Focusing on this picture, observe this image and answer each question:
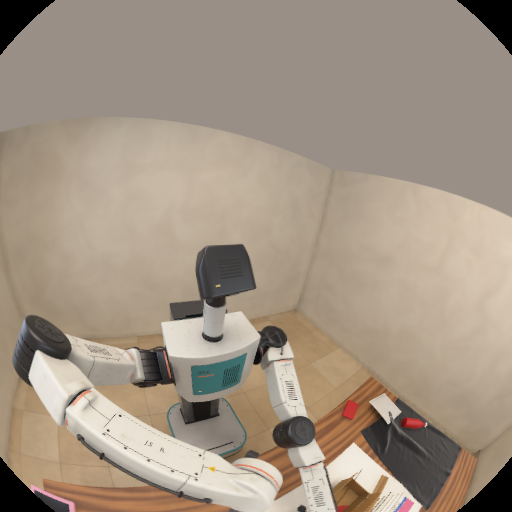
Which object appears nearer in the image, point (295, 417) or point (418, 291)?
point (295, 417)

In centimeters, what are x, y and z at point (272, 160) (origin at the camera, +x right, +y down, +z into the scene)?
(17.7, -102.6, 193.2)

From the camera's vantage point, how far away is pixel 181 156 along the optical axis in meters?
1.48

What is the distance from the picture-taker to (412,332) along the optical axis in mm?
1517

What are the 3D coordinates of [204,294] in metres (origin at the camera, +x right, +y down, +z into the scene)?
(-0.113, 0.085, 0.416)

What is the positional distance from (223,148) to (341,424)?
2.26 m

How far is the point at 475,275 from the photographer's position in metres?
0.96

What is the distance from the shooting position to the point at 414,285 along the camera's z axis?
1.55m

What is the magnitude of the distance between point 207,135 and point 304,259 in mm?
2053

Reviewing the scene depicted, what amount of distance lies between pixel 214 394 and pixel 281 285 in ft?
7.24

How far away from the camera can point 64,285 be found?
4.113 feet

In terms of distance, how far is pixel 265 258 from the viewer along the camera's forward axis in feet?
7.86

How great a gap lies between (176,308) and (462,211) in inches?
92.15

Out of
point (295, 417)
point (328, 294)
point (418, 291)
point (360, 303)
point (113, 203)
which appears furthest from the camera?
point (328, 294)

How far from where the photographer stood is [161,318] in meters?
1.97

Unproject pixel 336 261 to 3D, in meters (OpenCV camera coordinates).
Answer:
(1.071, 0.073, 2.460)

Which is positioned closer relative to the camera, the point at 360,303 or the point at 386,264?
the point at 386,264

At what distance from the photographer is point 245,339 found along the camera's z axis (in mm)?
595

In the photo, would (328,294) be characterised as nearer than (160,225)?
No

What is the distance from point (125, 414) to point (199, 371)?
370 mm

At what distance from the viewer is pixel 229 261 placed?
18.21 inches

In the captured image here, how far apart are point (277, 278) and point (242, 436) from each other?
77.83 inches

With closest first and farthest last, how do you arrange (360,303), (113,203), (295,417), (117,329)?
(295,417) → (113,203) → (117,329) → (360,303)
